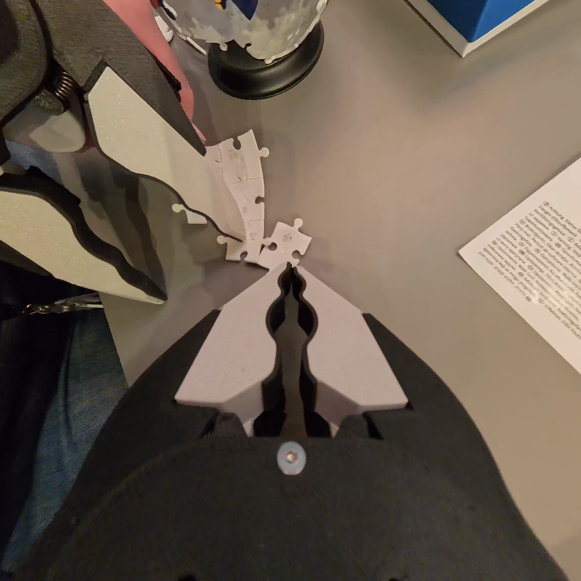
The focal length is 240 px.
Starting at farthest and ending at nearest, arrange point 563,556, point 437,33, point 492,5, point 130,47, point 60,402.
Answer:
1. point 60,402
2. point 437,33
3. point 492,5
4. point 563,556
5. point 130,47

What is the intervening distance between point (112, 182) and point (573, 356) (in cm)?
31.7

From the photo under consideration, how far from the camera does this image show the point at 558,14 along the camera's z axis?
15.6cm

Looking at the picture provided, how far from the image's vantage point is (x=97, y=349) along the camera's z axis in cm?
22.0

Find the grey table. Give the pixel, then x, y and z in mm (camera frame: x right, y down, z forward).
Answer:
[393,157], at (67, -87, 159)

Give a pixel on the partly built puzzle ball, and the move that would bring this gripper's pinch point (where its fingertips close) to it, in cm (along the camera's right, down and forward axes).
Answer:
[251, 25], offset (-2.1, -12.7, -2.2)

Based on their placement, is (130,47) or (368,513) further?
(130,47)

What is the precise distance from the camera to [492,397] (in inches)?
5.02

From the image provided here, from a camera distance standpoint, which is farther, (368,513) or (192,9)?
(192,9)

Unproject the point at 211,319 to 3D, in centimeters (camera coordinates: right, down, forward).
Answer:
(-2.9, 1.1, 9.1)

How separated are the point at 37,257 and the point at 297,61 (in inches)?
7.93

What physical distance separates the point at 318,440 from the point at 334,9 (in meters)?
0.283

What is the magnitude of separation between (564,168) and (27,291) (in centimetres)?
37.8

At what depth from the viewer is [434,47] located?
6.57 inches

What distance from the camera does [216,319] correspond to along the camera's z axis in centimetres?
9.1

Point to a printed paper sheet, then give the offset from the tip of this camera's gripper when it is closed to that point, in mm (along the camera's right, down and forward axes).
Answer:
(534, 260), offset (135, -1, -18)

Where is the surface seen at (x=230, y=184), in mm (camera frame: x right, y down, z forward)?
(-43, -76, 174)

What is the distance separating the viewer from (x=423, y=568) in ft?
0.123

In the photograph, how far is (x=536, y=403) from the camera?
124 millimetres

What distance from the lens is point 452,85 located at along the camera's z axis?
0.526 ft

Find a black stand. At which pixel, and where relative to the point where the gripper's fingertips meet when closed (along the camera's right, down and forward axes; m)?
(267,75), offset (-0.017, -0.140, 0.023)
